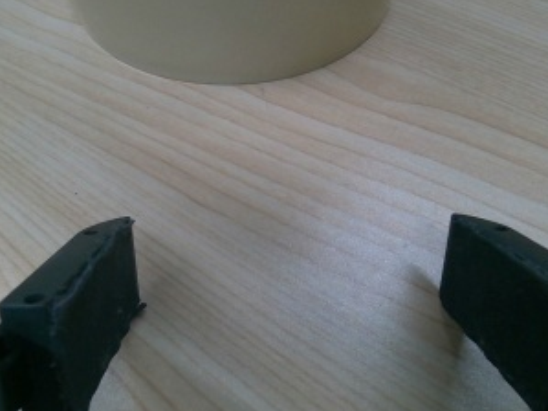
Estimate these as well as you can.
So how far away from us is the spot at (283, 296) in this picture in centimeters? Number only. 10.3
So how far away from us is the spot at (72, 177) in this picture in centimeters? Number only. 11.8
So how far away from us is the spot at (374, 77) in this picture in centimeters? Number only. 14.3
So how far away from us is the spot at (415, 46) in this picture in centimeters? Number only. 15.2
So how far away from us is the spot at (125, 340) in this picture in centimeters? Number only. 9.6
